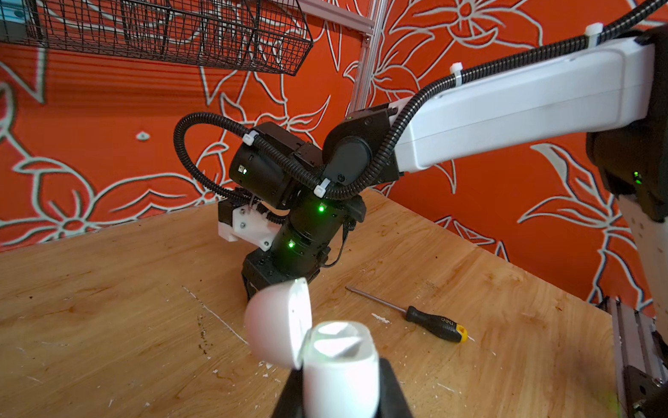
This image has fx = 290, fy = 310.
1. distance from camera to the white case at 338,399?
0.068 meters.
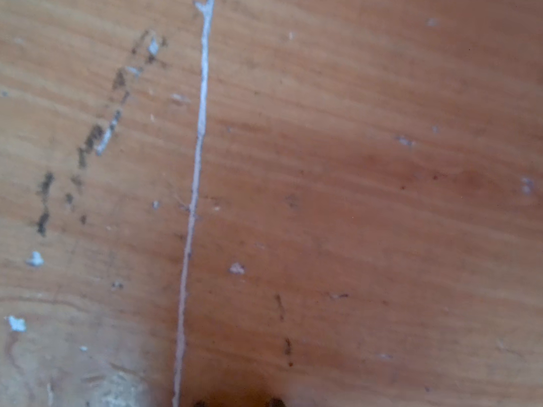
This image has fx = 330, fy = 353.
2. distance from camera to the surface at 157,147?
0.088 meters.
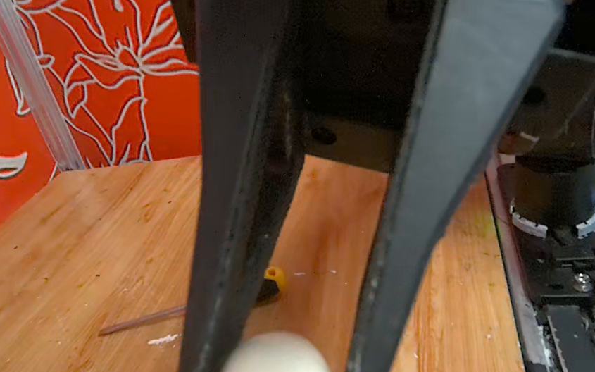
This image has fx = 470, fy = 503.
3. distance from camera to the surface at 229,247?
0.082 meters.
